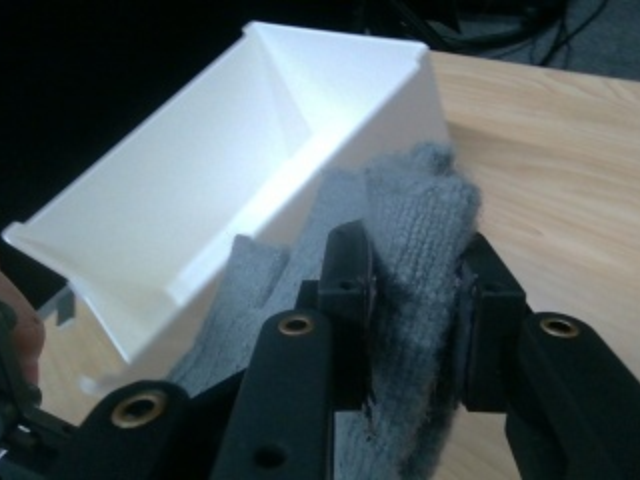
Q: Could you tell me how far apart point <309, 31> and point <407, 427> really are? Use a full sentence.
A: Between point <309, 31> and point <407, 427>, the distance is 0.350 m.
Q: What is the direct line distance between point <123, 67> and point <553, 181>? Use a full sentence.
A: Point <553, 181> lies at a distance from point <123, 67> of about 0.821 m.
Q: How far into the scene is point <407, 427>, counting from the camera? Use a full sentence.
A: The camera sees point <407, 427> at a depth of 0.086 m.
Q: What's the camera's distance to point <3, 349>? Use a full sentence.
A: Point <3, 349> is at a depth of 0.113 m.
